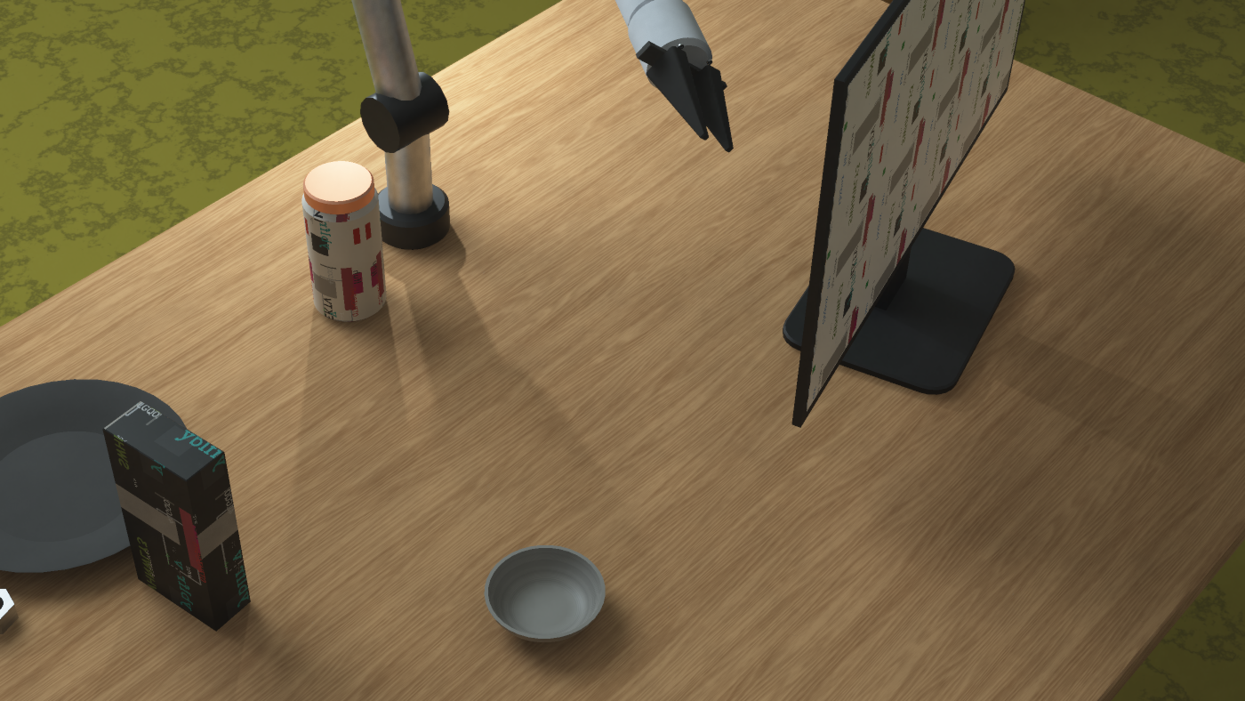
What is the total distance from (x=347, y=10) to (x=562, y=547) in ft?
6.966

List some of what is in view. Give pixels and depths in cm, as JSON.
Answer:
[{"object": "bowl", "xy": [544, 592], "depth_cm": 147.4}, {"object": "plate", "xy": [62, 473], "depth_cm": 155.7}]

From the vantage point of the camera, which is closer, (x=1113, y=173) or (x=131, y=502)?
(x=131, y=502)

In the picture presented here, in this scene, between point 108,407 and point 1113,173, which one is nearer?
point 108,407

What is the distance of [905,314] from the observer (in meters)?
1.726

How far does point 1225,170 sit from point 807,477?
0.657 metres

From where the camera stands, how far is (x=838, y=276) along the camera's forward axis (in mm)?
1456

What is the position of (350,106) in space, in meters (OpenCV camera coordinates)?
(-0.471, -0.423, 3.171)

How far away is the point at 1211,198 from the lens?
188.6cm

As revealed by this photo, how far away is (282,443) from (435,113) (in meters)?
0.347

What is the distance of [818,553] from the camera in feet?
4.977

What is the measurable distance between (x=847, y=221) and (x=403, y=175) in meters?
0.506

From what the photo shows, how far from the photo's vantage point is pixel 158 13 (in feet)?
11.062

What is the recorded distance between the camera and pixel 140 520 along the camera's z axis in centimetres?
141.2

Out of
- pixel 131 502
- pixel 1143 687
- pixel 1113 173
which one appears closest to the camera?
pixel 131 502

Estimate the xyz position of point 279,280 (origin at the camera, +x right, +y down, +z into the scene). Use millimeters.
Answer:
(-329, -67, 1755)

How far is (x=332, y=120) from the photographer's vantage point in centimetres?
313.9

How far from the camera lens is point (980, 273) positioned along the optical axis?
1773 millimetres
